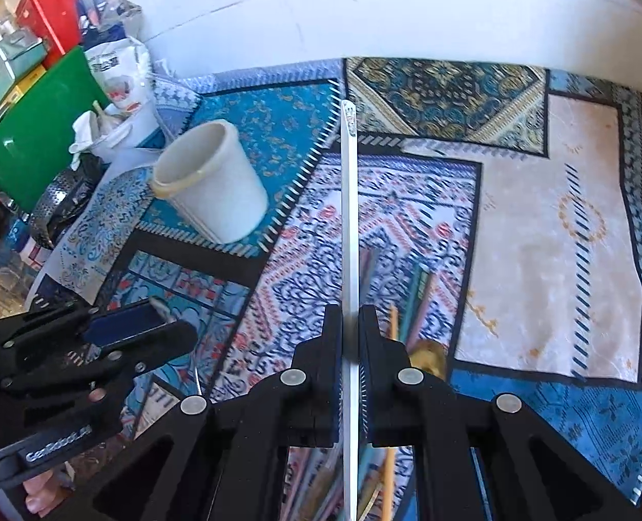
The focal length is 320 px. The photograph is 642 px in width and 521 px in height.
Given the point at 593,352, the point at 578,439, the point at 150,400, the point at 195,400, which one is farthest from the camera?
the point at 150,400

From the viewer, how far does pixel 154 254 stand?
1.131 ft

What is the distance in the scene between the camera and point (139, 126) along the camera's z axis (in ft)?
1.225

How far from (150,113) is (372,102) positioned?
31.6 cm

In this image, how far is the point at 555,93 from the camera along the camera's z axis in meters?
0.237

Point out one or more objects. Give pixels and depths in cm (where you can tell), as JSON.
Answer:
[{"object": "red box", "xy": [51, 17]}, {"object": "green board", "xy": [40, 130]}, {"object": "long white utensil handle", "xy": [349, 206], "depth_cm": 12.2}]

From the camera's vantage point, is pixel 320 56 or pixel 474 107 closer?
pixel 474 107

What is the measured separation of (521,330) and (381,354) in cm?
16.6

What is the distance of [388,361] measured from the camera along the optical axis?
89mm

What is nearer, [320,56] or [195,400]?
[195,400]

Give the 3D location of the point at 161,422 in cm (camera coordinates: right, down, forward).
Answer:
(-3.9, 4.0, 6.2)

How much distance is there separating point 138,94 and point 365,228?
37.4 cm

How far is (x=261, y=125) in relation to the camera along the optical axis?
16.28 inches

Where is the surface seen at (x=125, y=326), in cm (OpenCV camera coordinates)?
(-11.5, 4.0, 15.8)

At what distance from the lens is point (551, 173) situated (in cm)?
24.7

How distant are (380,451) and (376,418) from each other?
14.8cm

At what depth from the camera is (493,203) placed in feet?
0.826

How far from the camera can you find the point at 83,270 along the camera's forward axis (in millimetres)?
363
